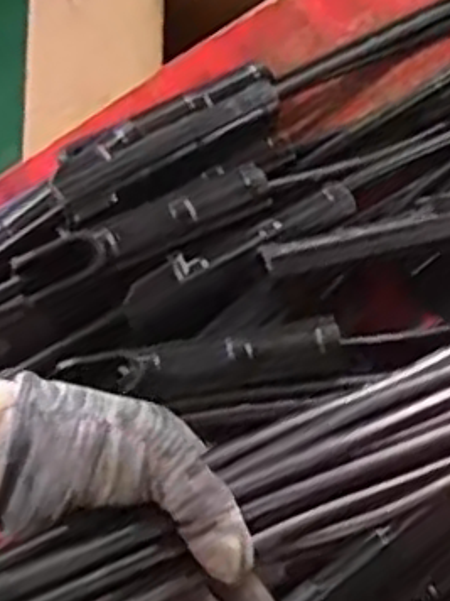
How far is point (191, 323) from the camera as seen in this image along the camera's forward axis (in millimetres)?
576

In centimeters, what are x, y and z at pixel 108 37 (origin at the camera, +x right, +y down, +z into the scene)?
(-13.9, -31.2, 114.3)

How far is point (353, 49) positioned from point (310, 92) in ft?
0.140

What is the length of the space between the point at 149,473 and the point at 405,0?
0.449 m

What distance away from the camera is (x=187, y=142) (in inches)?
22.91

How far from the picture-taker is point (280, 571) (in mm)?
511

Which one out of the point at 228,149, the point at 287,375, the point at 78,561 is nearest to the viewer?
the point at 78,561

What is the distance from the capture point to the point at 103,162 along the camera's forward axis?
0.563 meters

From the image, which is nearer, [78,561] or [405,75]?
[78,561]

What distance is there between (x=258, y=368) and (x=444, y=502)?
12.0 centimetres

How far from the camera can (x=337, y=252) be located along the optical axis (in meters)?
0.550

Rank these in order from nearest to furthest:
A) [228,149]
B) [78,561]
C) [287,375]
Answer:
[78,561], [287,375], [228,149]

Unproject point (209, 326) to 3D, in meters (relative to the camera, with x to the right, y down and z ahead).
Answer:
(-0.009, 0.015, 0.578)

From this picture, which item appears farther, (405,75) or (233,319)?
(405,75)

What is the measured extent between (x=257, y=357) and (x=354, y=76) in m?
0.233

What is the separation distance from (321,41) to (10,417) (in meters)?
0.410

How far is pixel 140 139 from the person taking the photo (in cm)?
57.8

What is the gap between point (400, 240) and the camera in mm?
559

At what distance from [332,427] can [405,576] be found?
0.103m

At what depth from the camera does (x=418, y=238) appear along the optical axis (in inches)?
22.10

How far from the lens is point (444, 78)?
646 mm

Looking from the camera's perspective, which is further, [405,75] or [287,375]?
[405,75]

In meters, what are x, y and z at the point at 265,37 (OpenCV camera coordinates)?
(0.028, -0.188, 0.682)
